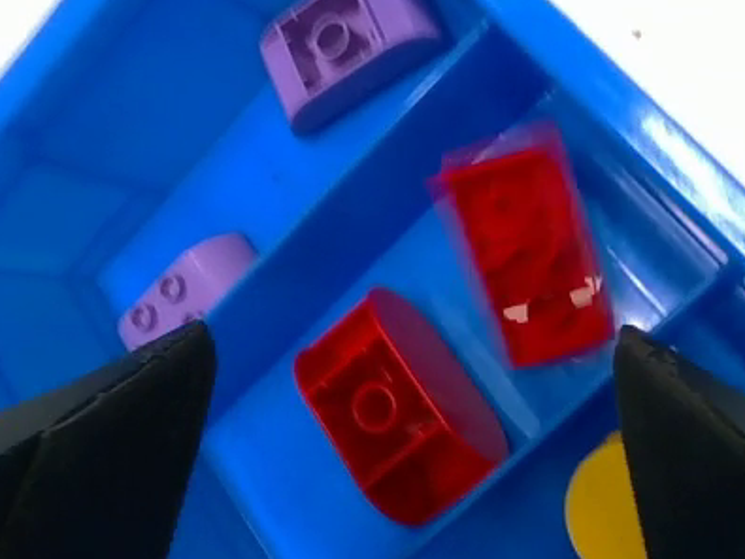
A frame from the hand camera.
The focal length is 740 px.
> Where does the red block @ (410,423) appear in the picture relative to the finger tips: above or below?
In the picture, the red block @ (410,423) is below the finger tips.
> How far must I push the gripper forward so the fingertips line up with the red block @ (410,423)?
0.010 m along the approach axis.
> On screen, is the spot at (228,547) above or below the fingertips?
The spot at (228,547) appears below the fingertips in the photo.
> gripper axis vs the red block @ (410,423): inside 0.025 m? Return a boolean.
false
